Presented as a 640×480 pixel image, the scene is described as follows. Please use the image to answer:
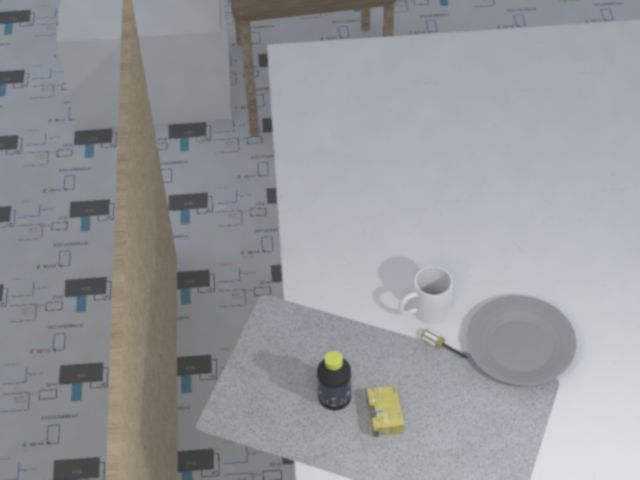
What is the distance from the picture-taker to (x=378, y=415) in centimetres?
232.2

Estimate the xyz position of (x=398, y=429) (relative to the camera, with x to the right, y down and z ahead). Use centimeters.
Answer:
(13.6, 32.7, 232.0)

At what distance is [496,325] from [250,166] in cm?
141.6

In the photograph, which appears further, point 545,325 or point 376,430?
point 545,325

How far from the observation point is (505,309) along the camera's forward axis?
2.478m

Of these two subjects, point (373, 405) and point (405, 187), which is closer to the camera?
point (373, 405)

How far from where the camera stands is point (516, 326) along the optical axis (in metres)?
2.465

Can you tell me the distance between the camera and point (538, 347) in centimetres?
243.4

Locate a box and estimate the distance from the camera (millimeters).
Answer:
[385,411], 2326 millimeters

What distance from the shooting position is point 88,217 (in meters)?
3.631

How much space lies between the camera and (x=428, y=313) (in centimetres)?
245.3

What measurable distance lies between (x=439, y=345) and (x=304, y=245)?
1.154ft

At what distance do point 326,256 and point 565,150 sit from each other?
0.557 m

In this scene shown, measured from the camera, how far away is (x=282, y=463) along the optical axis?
10.304 ft

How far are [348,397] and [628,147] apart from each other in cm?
83.9

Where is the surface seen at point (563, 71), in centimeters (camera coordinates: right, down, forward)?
(52.4, -36.2, 288.8)

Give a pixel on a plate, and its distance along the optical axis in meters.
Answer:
[521, 340], 2.445 meters

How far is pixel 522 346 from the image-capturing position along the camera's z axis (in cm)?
243.7

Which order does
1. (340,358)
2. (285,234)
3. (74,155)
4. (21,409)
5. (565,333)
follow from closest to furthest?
(340,358), (565,333), (285,234), (21,409), (74,155)
